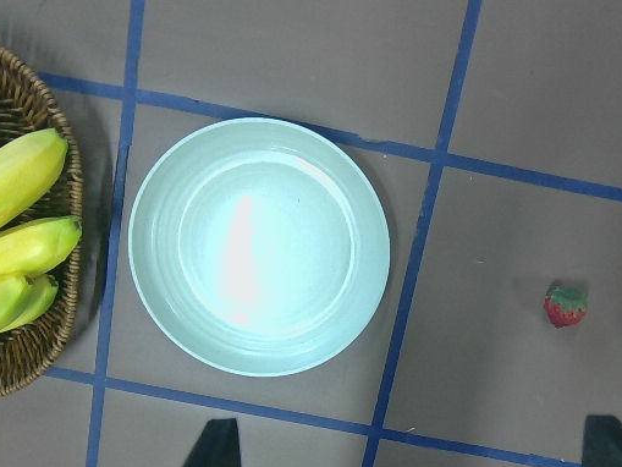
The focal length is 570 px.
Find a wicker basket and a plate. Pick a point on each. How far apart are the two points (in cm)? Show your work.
Wicker basket: at (7, 92), depth: about 41.6 cm
Plate: at (259, 232), depth: about 44.5 cm
Offset in the image plane: about 20.5 cm
Depth offset = 44.5 - 41.6 = 2.9 cm
Total distance = sqrt(offset in the image plane^2 + depth offset^2) = sqrt(20.5^2 + 2.9^2) = 20.7 cm
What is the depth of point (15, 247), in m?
0.390
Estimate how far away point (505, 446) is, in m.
0.495
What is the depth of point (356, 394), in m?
0.484
